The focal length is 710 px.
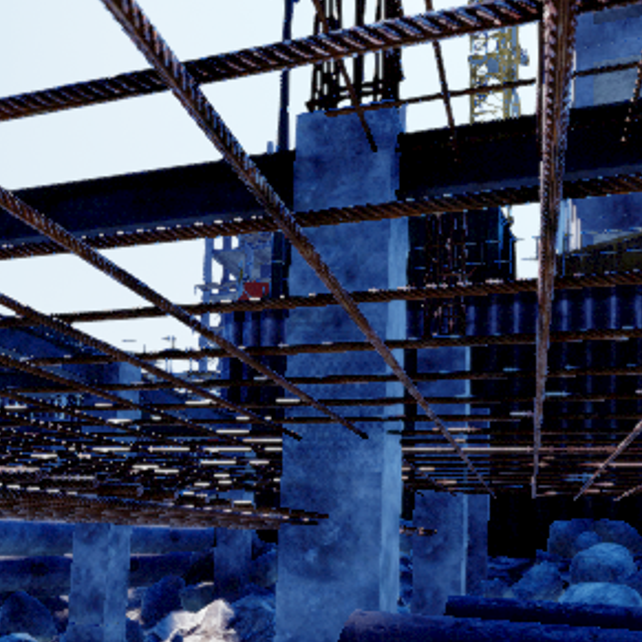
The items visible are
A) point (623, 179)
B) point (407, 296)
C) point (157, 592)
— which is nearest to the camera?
point (623, 179)

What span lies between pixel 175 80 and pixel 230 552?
47.1ft

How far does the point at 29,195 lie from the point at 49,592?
35.9ft

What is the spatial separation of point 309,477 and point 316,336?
84cm

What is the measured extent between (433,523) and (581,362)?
871 cm

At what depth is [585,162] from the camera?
4416mm

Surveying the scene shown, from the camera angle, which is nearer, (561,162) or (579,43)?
(561,162)

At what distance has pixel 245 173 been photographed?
1.18 metres

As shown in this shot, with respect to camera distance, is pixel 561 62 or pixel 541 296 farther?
pixel 541 296

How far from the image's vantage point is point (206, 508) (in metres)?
2.59

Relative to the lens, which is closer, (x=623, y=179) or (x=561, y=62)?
(x=561, y=62)

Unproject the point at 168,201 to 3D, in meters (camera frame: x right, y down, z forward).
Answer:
(-1.08, -0.78, 5.18)

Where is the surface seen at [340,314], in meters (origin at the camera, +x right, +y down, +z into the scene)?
(0.11, -0.01, 4.26)

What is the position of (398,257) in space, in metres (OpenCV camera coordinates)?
(0.47, -0.35, 4.59)

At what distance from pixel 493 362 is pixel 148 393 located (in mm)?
8238

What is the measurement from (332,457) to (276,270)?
1565 cm

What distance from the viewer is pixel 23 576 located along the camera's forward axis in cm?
1142

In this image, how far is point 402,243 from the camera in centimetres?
476

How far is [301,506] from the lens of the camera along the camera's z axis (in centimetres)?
397

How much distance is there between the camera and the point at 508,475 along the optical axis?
636 cm

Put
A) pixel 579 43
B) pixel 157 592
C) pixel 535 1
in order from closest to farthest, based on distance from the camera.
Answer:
pixel 535 1 → pixel 157 592 → pixel 579 43

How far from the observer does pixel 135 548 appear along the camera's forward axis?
14012mm

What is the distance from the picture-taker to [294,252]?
4.47 m
